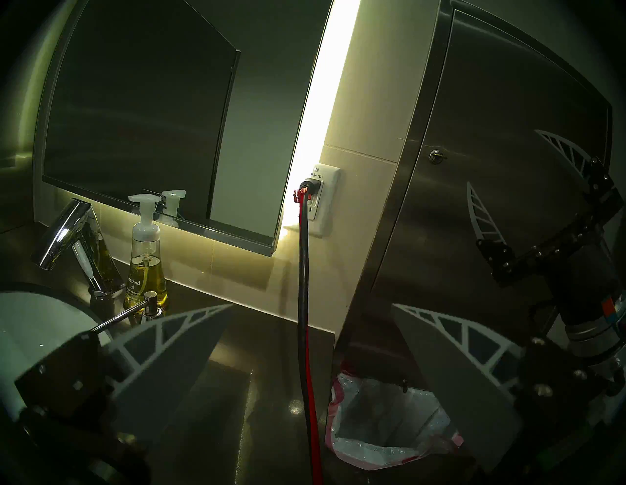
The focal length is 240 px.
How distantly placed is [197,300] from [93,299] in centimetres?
19.7

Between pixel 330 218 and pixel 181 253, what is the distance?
0.312m

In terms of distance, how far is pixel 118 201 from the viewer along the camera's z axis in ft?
1.250

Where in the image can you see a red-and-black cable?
(306, 304)

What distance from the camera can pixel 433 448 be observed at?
1.365 feet

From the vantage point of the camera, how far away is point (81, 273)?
1.392ft

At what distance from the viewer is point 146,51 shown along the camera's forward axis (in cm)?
31.1

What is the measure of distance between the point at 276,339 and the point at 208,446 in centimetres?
20.6

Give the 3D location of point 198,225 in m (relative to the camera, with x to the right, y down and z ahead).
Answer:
(-0.184, -0.029, 0.376)

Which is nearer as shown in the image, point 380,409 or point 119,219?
point 119,219

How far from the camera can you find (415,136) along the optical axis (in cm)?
34.7

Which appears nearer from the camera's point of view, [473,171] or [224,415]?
[224,415]

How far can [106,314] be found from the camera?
1.187 feet

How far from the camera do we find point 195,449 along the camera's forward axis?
222mm

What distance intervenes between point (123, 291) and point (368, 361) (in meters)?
0.523

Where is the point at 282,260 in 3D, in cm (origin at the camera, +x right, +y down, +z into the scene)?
(-5.5, 3.2, 44.0)

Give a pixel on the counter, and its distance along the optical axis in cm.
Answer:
(238, 390), 31.2 cm

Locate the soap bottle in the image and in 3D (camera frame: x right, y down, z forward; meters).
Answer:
[146, 270], at (-0.280, 0.046, 0.375)

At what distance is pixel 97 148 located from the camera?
370mm

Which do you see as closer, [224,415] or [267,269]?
[224,415]
